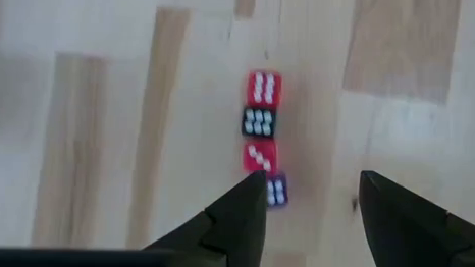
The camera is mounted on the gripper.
Prompt: How far is the tiny purple die at (x=276, y=181) from the end effector fingertips in millimetres? Just the number.
Response: 32

Prompt: Say how far the tool tip is from the tiny red die at (x=260, y=150). Give it in millimetres. Just the number.
Response: 36

Prompt: Is the fingertip distance to the tiny dice at (x=265, y=79) shorter than 77 millimeters? (yes/no)
Response: Yes.

